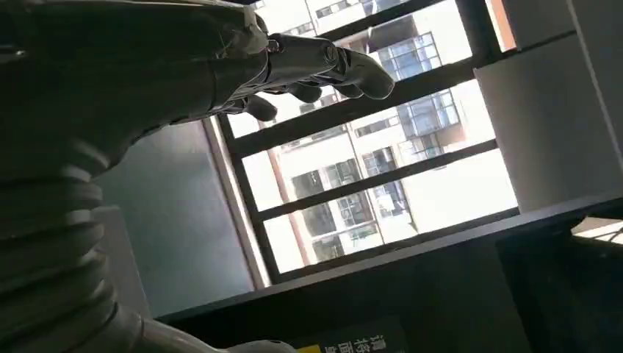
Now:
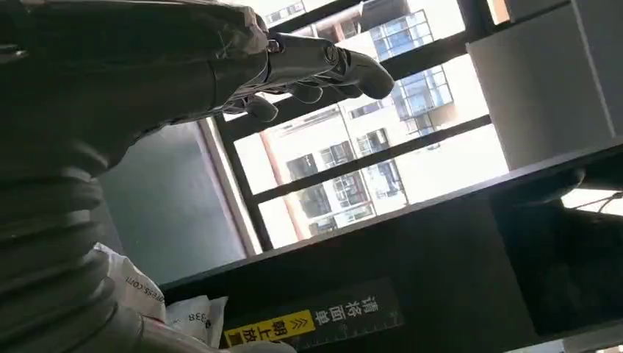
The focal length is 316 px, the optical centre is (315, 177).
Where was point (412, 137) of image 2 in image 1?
[418, 157]
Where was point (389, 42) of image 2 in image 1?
[396, 63]
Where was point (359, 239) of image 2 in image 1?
[369, 277]
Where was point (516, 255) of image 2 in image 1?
[523, 300]
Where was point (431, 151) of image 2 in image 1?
[438, 171]
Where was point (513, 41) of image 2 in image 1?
[520, 69]
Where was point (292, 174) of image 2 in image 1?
[298, 191]
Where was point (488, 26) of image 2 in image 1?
[495, 52]
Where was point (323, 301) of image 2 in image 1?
[332, 336]
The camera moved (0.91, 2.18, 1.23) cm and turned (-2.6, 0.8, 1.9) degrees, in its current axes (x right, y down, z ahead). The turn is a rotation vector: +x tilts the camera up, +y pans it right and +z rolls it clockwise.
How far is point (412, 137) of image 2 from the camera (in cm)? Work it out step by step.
In image 1: (418, 157)
Lens distortion: small
Corrected for the turn = (418, 157) rotated by (2.6, -0.8, -1.9) degrees = (413, 139)
Shift in y = 139 - 137 = 2 px, too small to triangulate
Depth ≈ 233.8 cm
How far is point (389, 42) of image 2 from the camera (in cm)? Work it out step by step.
In image 1: (396, 63)
Lens distortion: small
Corrected for the turn = (396, 63) rotated by (2.6, -0.8, -1.9) degrees = (389, 44)
Shift in y = 44 - 42 = 2 px, too small to triangulate
Depth ≈ 229.5 cm
